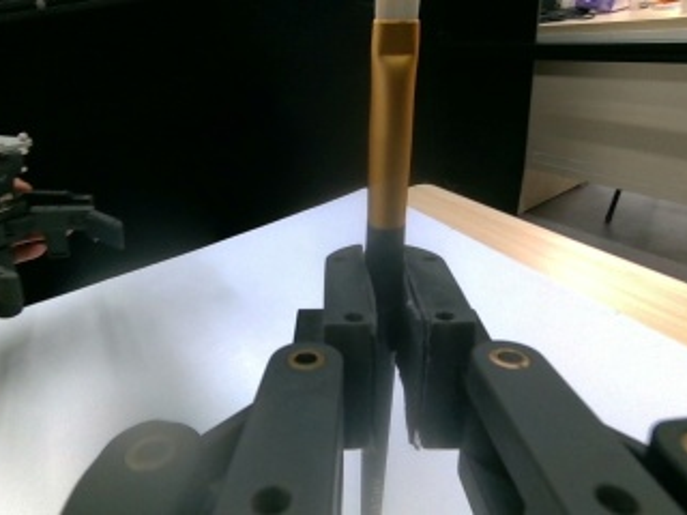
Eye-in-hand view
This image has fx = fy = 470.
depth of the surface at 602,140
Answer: Approximately 148.1 centimeters.
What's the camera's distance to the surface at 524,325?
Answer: Approximately 37.1 centimeters.
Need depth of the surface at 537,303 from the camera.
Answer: Approximately 39.1 centimeters.
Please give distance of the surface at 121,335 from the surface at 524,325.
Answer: Approximately 37.0 centimeters.
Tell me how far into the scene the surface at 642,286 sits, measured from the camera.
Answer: Approximately 41.9 centimeters.
